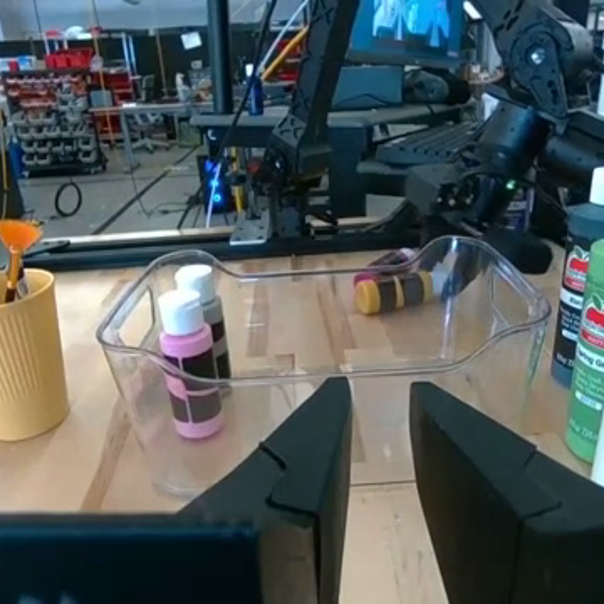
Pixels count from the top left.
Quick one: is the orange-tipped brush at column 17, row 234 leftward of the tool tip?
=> yep
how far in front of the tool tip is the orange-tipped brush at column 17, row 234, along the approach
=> About 25.7 centimeters along the axis.
